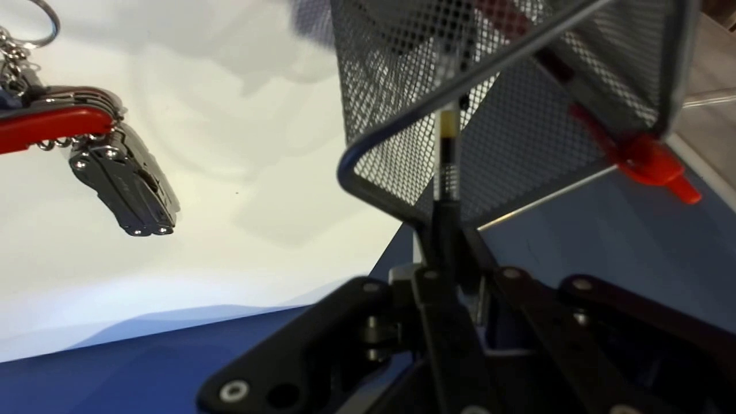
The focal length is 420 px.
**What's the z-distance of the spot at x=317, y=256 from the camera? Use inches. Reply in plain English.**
17.7 inches from the camera.

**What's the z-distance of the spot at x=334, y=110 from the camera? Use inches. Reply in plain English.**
It's 10.2 inches away.

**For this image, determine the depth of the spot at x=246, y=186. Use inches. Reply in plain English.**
Roughly 11.9 inches from the viewpoint.

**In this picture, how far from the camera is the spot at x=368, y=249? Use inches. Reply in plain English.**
Approximately 18.5 inches.

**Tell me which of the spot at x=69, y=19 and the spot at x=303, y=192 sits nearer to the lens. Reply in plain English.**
It looks like the spot at x=69, y=19 is nearer.

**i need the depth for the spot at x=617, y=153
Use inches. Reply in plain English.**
About 6.1 inches.

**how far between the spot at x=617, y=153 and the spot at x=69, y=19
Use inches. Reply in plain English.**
It's about 8.7 inches.

